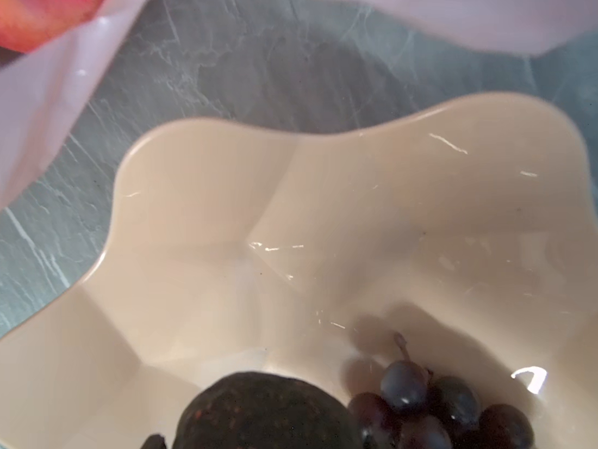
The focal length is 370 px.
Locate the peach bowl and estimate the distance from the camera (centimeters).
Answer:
(330,211), 13.3 centimeters

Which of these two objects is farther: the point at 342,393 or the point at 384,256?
the point at 342,393

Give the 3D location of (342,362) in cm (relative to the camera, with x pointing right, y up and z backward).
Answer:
(2.0, -6.0, -16.8)

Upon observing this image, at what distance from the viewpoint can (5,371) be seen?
11.2 centimetres

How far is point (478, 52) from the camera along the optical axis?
16.0cm

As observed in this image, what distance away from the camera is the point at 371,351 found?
16.5cm

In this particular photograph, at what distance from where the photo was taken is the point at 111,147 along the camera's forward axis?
16.9cm

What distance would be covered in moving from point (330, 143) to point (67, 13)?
0.322 feet

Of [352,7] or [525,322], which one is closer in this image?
[525,322]

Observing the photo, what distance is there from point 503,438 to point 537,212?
7.9 centimetres

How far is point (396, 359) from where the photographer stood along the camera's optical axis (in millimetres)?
163

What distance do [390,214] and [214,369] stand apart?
10.2 centimetres

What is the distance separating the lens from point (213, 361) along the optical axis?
0.533 feet

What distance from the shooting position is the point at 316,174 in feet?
0.400

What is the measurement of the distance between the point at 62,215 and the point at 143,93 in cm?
6.9

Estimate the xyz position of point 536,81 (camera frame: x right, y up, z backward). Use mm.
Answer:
(97, 54, -160)

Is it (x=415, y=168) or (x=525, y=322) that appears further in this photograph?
(x=525, y=322)

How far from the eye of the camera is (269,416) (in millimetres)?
75
